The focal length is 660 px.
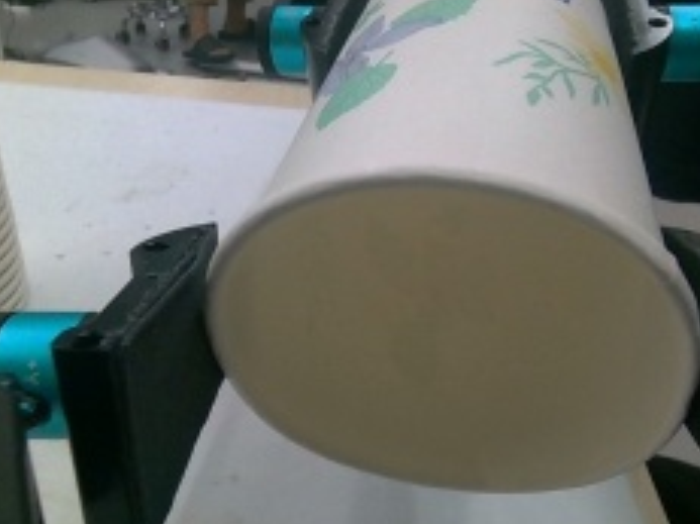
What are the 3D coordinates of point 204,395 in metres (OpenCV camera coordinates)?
(-0.020, 0.019, 0.092)

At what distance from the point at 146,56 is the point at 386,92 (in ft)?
9.619

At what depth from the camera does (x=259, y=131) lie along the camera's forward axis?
0.454 m

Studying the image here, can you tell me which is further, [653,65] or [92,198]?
[92,198]

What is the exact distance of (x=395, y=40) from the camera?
92 millimetres

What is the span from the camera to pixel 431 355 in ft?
0.264

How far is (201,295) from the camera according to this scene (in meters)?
0.089

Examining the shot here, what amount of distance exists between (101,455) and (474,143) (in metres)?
0.055

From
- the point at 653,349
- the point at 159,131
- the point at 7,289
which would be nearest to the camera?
the point at 653,349

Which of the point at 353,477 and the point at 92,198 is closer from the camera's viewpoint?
the point at 353,477

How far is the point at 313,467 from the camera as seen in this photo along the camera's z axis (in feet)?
0.658

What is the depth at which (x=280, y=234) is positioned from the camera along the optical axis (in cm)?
7.6

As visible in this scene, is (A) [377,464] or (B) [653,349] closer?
(B) [653,349]

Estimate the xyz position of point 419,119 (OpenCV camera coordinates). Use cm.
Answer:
(0.8, -1.6, 7.5)

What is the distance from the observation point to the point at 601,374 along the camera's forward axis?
77mm

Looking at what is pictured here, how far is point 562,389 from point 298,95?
48.8 centimetres

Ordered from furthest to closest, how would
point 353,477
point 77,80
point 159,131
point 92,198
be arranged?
point 77,80 → point 159,131 → point 92,198 → point 353,477

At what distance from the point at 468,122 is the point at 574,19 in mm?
34

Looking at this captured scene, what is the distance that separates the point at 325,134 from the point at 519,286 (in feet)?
0.096

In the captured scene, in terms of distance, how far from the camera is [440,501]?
0.192 m

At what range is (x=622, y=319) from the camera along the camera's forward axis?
7.3cm

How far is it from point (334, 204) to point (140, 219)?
0.279 metres

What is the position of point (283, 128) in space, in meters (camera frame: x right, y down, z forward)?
(-0.046, -0.093, 0.462)
